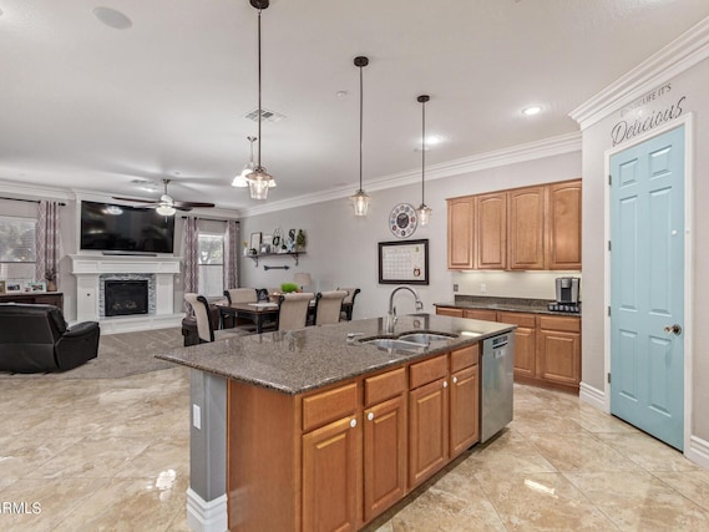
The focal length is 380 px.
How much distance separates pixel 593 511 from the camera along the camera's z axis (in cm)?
215

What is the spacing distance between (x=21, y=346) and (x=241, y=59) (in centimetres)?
457

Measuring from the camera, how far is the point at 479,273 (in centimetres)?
530

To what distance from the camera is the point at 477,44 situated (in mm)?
2662

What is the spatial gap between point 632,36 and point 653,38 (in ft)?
0.54

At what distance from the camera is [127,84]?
125 inches

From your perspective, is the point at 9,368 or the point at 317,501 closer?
the point at 317,501

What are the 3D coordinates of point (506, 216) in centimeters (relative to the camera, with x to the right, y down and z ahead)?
(189, -62, 475)

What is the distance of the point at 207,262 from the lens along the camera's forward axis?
9.33m

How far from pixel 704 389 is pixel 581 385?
1351 millimetres

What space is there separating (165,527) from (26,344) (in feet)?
13.4

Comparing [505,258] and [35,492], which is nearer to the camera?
[35,492]

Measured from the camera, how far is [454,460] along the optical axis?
270 cm

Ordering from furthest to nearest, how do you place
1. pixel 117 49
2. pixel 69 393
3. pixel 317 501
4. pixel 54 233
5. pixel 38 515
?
pixel 54 233 → pixel 69 393 → pixel 117 49 → pixel 38 515 → pixel 317 501

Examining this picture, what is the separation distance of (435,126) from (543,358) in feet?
9.21

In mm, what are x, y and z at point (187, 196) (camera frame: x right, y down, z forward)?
(-3443, -1440, 7851)

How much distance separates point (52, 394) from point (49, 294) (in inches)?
131

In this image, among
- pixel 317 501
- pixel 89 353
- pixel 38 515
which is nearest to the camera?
pixel 317 501

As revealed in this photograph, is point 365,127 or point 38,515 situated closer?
point 38,515

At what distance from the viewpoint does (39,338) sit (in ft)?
15.4

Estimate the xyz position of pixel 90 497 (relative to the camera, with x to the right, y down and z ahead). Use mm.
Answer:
(-1587, 1392, 2284)

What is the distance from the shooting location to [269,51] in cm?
271

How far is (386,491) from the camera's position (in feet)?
6.58
